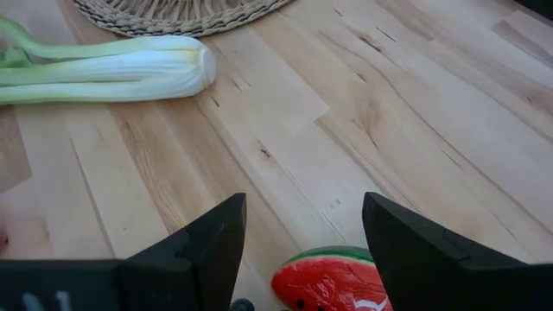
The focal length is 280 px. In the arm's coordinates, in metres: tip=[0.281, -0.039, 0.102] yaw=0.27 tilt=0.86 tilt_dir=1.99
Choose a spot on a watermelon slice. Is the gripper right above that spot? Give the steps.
Watermelon slice: at (333, 281)
Where the gripper would land: (318, 245)
Offset right in the image ~ 0.007 m
Offset up in the image ~ -0.022 m
Image right, in the arm's axes = (cos(yaw), sin(yaw)) = (cos(0.27), sin(0.27)) = (0.964, 0.267)
Image up, in the arm's axes = (-sin(yaw), cos(yaw)) = (-0.267, 0.964)
Move = offset right * image right + offset up * image up = 0.007 * (0.964, 0.267) + (-0.022) * (-0.267, 0.964) = (0.013, -0.019) m
New position = tip + move = (0.281, -0.039) + (0.013, -0.019) = (0.294, -0.058) m
Distance to move = sqrt(0.013**2 + (-0.019)**2) = 0.023 m
Lined up (within 0.02 m)? 0.023 >= 0.02, so no
